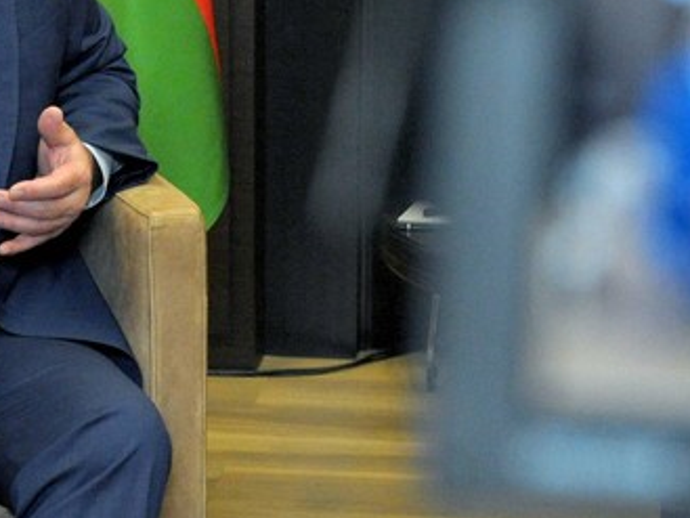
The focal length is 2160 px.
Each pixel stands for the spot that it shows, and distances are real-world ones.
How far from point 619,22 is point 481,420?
0.22m

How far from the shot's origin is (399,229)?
3.10 m

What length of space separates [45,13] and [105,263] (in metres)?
0.30

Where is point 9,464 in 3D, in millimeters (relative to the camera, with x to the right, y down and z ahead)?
(-353, 216, 2285)

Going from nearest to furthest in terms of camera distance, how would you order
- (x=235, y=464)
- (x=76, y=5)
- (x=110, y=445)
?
(x=110, y=445), (x=76, y=5), (x=235, y=464)

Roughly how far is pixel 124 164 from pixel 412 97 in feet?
4.40

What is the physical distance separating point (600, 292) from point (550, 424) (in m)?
0.08

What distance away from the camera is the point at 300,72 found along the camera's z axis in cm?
414

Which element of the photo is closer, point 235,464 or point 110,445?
point 110,445

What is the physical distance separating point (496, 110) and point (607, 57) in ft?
0.21

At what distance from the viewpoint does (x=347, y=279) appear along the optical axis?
4191 millimetres

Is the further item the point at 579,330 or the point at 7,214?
the point at 7,214

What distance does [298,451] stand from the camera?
3.68m

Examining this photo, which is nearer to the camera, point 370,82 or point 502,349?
point 502,349

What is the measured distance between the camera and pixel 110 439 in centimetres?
224

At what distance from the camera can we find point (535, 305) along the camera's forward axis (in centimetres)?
113

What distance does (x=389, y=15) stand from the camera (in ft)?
4.41

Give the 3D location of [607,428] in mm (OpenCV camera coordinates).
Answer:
(138, 89, 1145)

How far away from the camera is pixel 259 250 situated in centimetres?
418

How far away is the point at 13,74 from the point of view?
8.01 ft

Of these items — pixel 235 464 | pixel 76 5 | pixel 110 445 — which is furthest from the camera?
pixel 235 464

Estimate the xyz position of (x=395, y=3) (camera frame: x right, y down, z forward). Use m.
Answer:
(0.03, -0.15, 1.27)

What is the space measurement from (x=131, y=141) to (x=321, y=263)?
169cm
